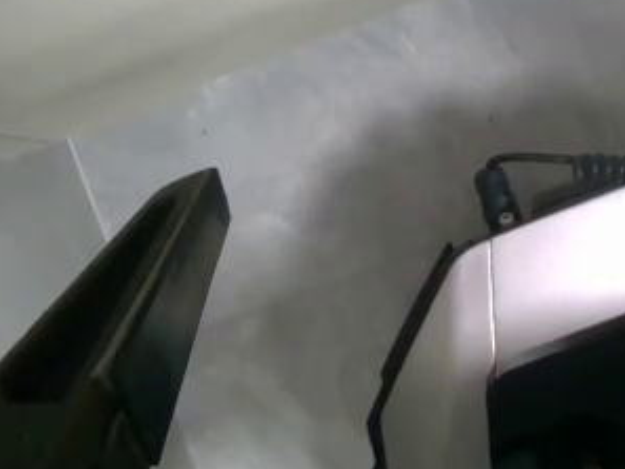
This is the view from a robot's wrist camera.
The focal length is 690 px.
nearest pick (the surface at <569, 202>, the surface at <438, 215>): surface at <569, 202>
the surface at <470, 270> range from camera (inches): 19
depth reading for the surface at <590, 83> (inches): 27
measured depth of the surface at <316, 198> (inches): 29
3D dist the surface at <546, 390> to the surface at <552, 9> (inches): 17
farther object (the surface at <546, 390> | the surface at <552, 9>): surface at <552, 9>
